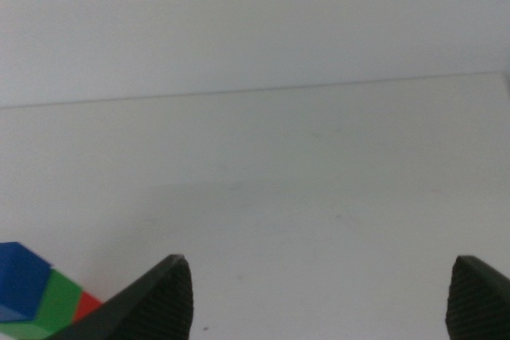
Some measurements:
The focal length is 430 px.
How far into the scene is the green cube seen at (54, 301), counting from the camera?
A) 20cm
B) 10cm
C) 5cm
D) 39cm
D
Left or right: where is the green cube seen at (54, 301) relative to the jaws?
A) left
B) right
A
The blue cube seen at (19, 272) sits on which side of the fingers, left or right?
A) right
B) left
B
In the direction the gripper is pointing, how far off is the blue cube seen at (19, 272)?
A) 33cm
B) 20cm
B
How far up or down in the gripper frame must the TCP shift to be aligned with the green cube seen at (54, 301)?
A) up: 17cm
B) down: 17cm
B
